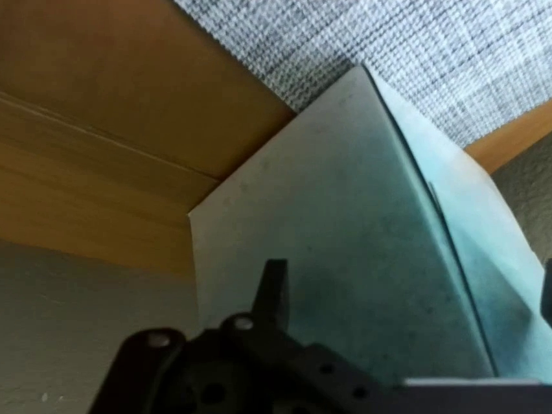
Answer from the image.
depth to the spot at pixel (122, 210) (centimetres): 23.0
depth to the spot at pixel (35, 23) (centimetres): 15.4
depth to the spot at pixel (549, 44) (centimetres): 19.1
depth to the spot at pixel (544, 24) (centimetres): 18.3
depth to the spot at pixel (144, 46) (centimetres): 16.5
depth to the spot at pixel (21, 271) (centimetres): 25.4
